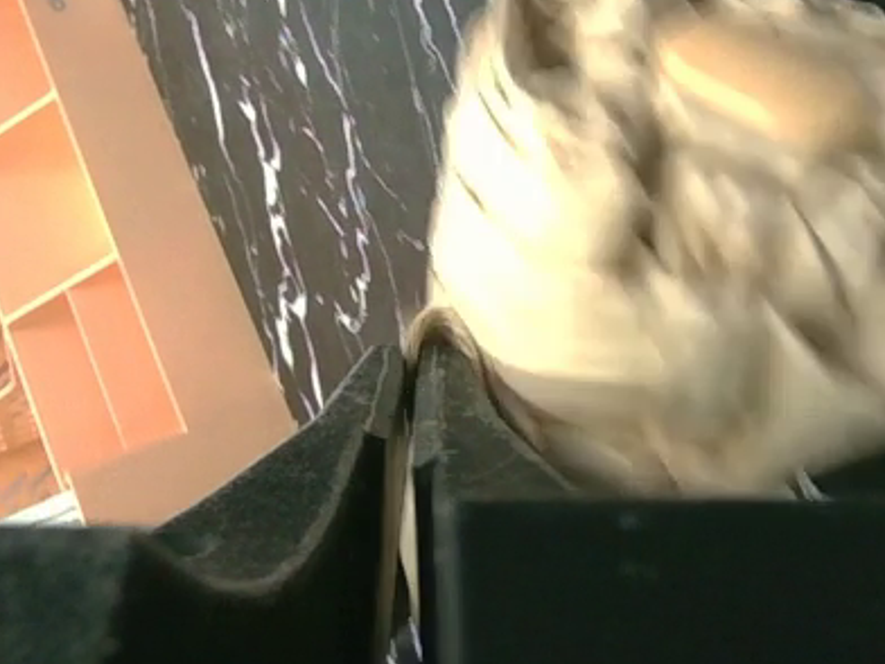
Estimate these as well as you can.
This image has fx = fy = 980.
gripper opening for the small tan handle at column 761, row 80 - 1 cm
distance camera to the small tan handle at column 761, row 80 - 11 cm
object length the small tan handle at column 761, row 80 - 3 cm
